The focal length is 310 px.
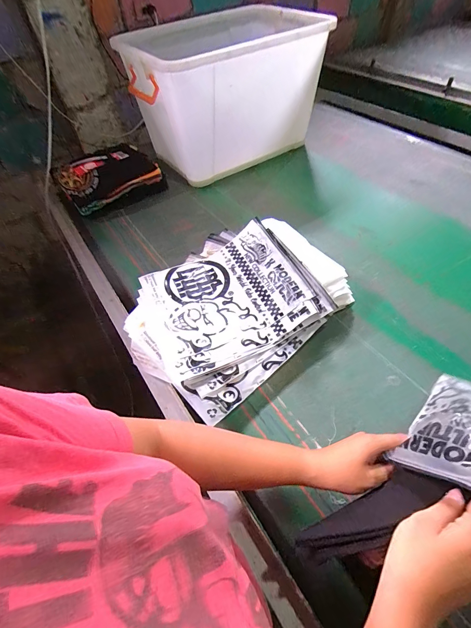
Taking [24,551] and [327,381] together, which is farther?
[327,381]

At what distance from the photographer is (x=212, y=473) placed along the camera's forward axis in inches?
14.93

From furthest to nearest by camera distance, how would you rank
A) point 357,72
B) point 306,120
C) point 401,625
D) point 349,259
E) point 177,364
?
point 357,72
point 306,120
point 349,259
point 177,364
point 401,625

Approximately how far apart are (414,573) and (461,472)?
3.93 inches

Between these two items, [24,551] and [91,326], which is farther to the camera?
[91,326]

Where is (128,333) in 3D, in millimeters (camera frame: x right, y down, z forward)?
(-228, 41, 669)

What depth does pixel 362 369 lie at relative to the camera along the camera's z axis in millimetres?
602

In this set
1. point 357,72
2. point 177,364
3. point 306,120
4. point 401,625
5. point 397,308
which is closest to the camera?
point 401,625

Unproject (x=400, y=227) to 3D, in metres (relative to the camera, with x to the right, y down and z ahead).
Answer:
(0.461, -0.242, 0.878)

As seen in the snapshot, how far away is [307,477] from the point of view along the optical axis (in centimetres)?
38.2

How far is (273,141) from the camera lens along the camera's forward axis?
1351 millimetres

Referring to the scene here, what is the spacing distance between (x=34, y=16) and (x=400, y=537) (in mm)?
1771

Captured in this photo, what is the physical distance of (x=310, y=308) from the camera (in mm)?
608

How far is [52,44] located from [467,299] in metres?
2.018

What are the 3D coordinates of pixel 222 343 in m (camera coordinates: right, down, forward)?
(-0.025, 0.057, 0.603)

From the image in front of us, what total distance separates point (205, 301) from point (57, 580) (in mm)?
539

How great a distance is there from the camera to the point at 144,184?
1032 mm

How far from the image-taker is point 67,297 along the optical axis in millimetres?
933

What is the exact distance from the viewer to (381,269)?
0.772 m

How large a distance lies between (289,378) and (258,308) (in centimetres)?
16.0

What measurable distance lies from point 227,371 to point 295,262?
10.97 inches

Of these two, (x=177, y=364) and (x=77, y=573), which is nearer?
(x=77, y=573)

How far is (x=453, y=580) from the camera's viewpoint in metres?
0.258
